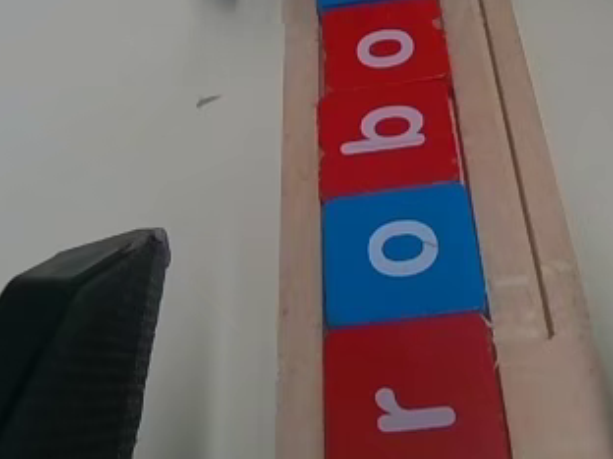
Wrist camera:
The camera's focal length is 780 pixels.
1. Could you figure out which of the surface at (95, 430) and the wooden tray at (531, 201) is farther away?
The wooden tray at (531, 201) is the farther one.
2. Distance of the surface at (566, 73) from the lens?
Looks like 17.0 centimeters.
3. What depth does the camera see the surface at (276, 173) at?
17.1 centimeters or so.
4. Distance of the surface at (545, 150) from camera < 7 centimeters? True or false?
False
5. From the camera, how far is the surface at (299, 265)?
I'd estimate 14.8 centimeters.
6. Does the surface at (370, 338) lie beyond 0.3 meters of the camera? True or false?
False
